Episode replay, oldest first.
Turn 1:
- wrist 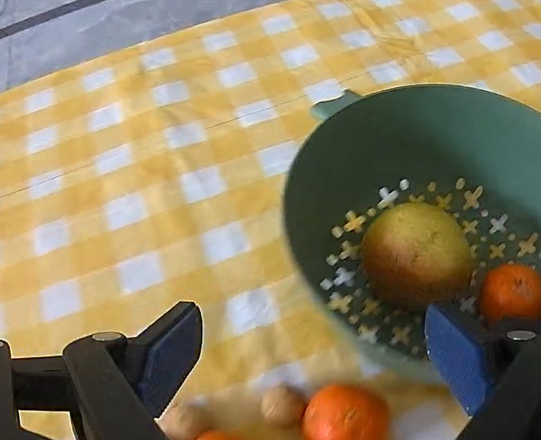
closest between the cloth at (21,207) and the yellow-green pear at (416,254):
the yellow-green pear
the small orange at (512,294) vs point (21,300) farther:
point (21,300)
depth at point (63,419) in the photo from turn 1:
307 mm
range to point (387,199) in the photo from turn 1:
380 mm
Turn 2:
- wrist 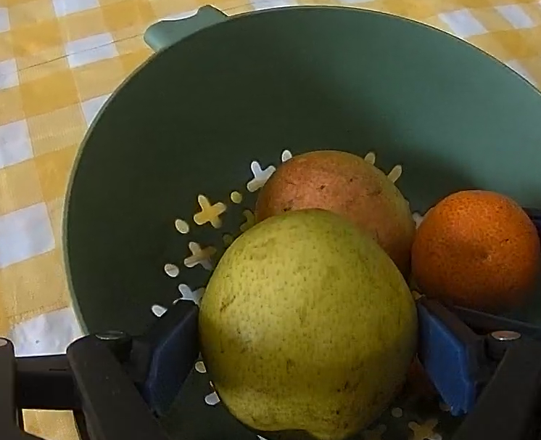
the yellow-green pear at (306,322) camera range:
119 mm
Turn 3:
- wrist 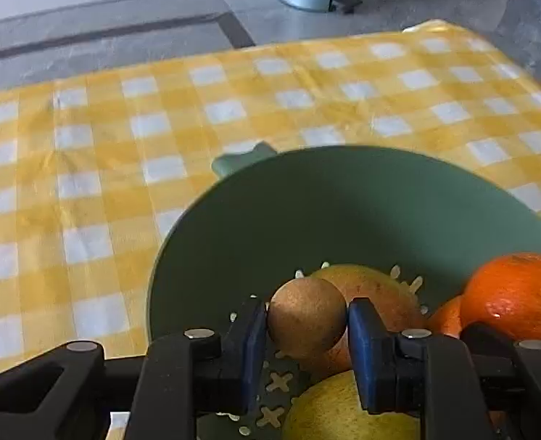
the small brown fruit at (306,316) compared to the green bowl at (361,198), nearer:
the small brown fruit
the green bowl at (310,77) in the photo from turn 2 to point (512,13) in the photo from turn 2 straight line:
245 mm
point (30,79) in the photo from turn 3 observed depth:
1204 mm
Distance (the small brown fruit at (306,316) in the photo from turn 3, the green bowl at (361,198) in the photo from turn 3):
161 mm
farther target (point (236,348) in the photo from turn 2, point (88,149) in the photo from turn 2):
point (88,149) in the photo from turn 2
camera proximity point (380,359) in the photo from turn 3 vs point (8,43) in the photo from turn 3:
point (380,359) in the photo from turn 3
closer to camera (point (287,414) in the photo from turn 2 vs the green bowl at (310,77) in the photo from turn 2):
point (287,414) in the photo from turn 2
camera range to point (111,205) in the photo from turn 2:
180 mm
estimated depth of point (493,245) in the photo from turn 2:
170 mm
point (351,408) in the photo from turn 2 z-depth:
121 mm
